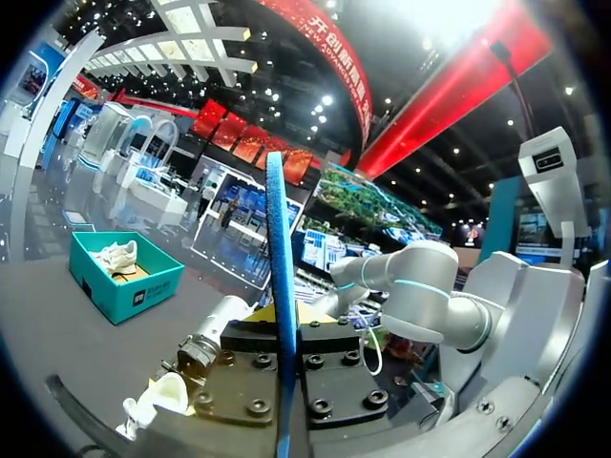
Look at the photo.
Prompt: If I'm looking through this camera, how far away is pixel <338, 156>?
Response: Approximately 624.5cm.

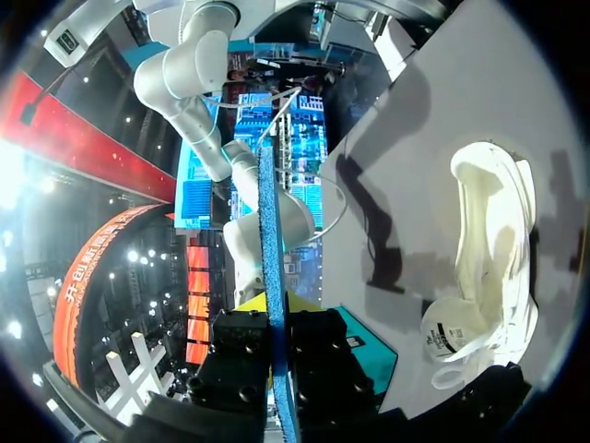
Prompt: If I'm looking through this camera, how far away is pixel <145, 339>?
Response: Approximately 363.6cm.

